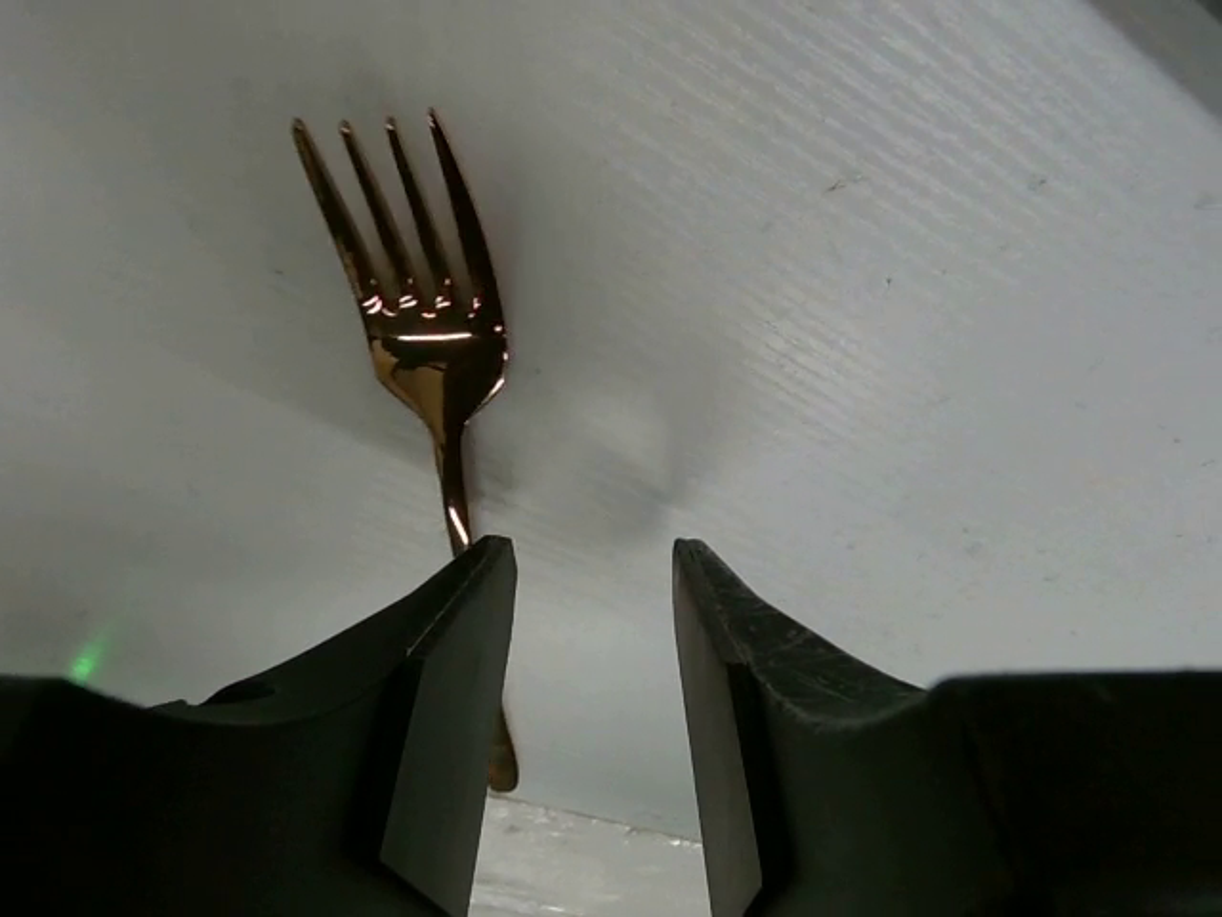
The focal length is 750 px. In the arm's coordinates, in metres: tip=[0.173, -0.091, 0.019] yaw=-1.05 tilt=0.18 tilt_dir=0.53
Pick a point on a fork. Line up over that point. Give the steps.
Fork: pixel (440, 348)
Spot straight below the gripper: (588, 524)
Gap right in the image: about -0.023 m
Gap up in the image: about 0.044 m
Image right, in the arm's axes = (cos(yaw), sin(yaw)) = (cos(-1.05), sin(-1.05)) = (0.498, -0.867)
Image up, in the arm's axes = (-sin(yaw), cos(yaw)) = (0.867, 0.498)
Move = gap right * image right + gap up * image up = -0.023 * (0.498, -0.867) + 0.044 * (0.867, 0.498) = (0.027, 0.042) m
Goal = tip + move = (0.173, -0.091) + (0.027, 0.042) = (0.200, -0.049) m
Distance to move = sqrt(0.027^2 + 0.042^2) = 0.050 m
Lined up to begin with (within 0.02 m)? 0.050 >= 0.02, so no
